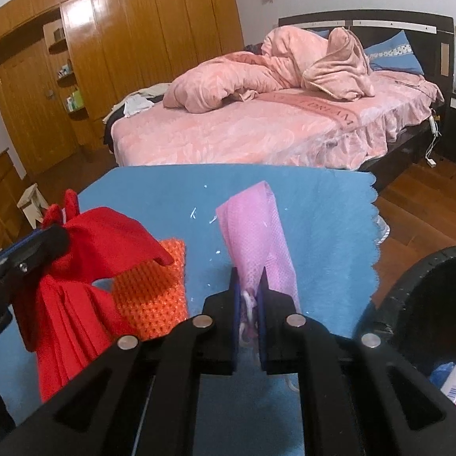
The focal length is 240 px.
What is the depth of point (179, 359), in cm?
6.0
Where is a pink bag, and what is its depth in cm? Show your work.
Position in the image: (255, 235)
Edge pixels: (231, 259), (286, 244)
Span in the image = sqrt((286 - 231)^2 + (259 - 244)^2) = 57 px
Actual span ≈ 2.9 cm
Distance = focal length * actual span / span in the image = 240 * 2.9 / 57 = 12.2 cm
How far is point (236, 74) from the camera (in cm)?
93.3
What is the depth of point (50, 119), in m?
2.337
